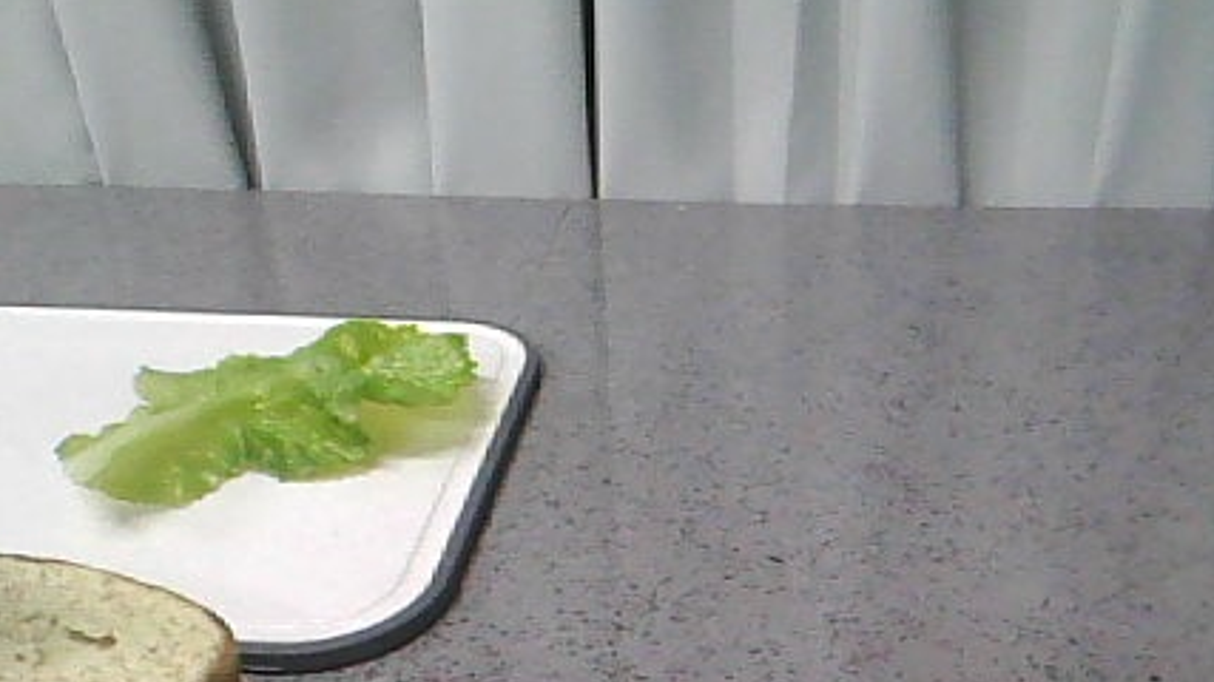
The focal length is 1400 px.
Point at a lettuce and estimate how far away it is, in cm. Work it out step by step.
Location: (271, 416)
Edge pixels: (62, 463), (475, 368)
Apparent size = √((475 - 62)² + (463 - 368)²) = 424 px
Actual size ≈ 15.0 cm
Distance from the camera = focal length · actual size / apparent size = 1400 · 15.0 / 424 = 49.5 cm
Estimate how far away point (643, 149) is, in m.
0.773
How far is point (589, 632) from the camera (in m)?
0.441
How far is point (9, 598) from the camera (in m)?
0.387
